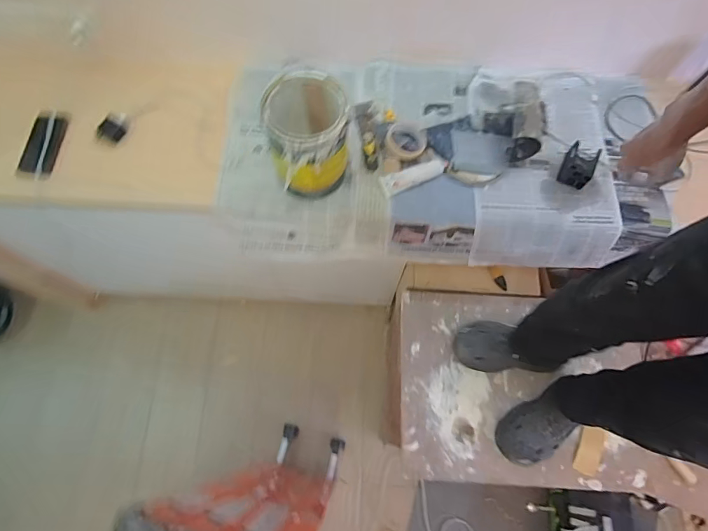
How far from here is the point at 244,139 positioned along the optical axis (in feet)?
3.244

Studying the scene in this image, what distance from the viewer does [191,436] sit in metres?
2.011

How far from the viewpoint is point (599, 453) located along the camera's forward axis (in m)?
1.041

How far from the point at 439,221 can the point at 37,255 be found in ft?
4.246

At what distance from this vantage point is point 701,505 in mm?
1117

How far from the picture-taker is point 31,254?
135.0 centimetres

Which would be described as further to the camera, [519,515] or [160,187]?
[519,515]

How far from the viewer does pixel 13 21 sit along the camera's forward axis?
95.5cm

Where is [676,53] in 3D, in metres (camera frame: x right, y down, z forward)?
(0.741, -0.486, 0.995)

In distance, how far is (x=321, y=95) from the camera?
2.708ft

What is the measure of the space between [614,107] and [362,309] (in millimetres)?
1024

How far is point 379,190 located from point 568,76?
58.3cm

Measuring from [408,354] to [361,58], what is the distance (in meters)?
0.770

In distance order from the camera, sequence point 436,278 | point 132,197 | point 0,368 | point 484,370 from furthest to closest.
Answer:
point 0,368
point 436,278
point 484,370
point 132,197

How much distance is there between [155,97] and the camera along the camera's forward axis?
98.7 centimetres

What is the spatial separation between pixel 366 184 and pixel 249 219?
0.910 ft

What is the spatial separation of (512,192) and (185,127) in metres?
0.769

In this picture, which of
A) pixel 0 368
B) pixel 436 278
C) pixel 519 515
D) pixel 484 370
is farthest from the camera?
pixel 0 368

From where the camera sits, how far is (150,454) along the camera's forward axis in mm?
1911

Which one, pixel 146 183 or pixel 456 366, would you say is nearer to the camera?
pixel 146 183

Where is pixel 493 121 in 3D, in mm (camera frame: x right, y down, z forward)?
(328, -339, 1008)

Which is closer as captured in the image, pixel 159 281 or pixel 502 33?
pixel 502 33

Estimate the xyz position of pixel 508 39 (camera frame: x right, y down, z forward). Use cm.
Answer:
(36.4, -53.4, 101.3)
